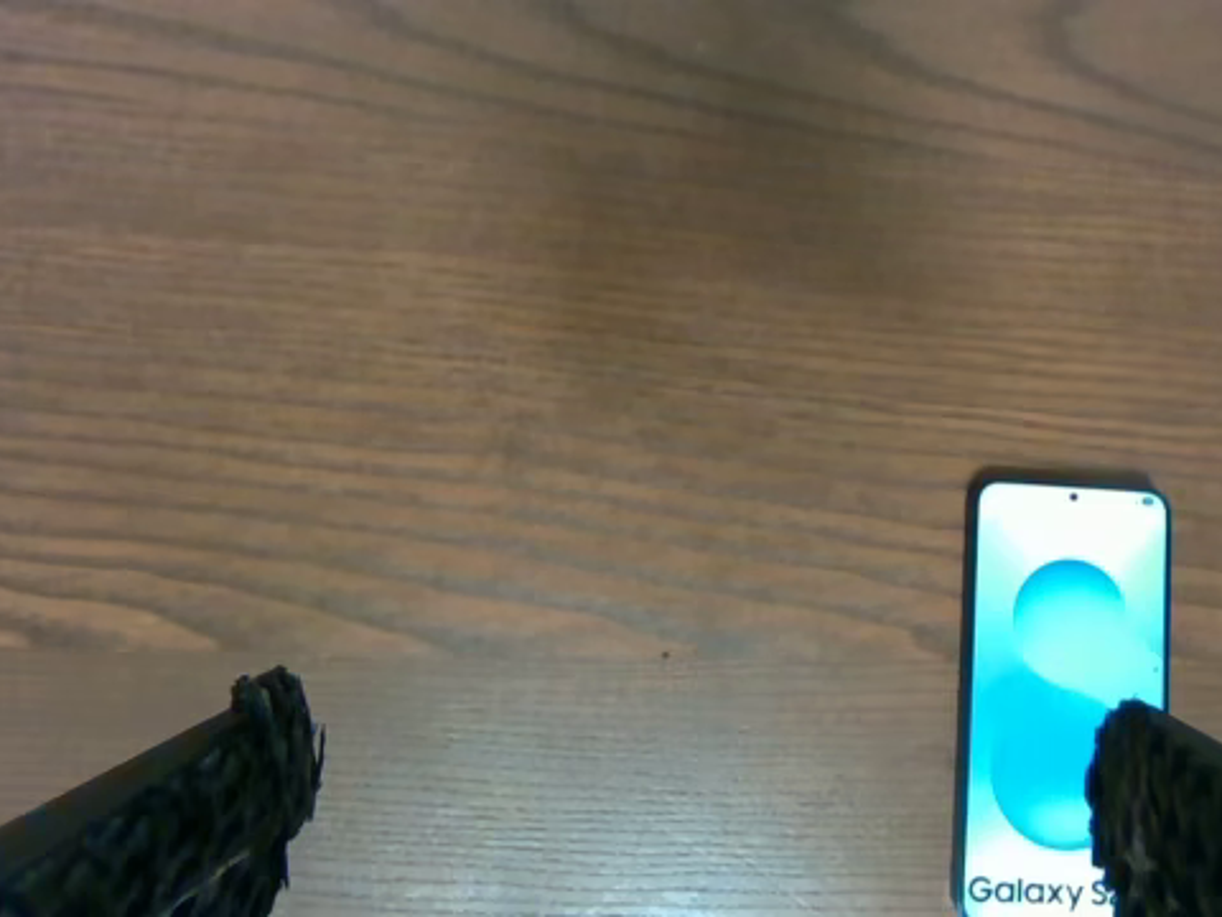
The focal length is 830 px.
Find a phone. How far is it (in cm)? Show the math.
Position in the image: (1067, 559)
Opposite edges: (962, 691), (1168, 698)
Size in the image = sqrt((1168 - 962)^2 + (698 - 691)^2) = 206 px
Actual size: about 7.7 cm
Distance = focal length * actual size / size in the image = 830 * 7.7 / 206 = 31.0 cm
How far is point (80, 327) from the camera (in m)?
0.28
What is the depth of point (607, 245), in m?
0.30
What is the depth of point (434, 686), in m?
0.28
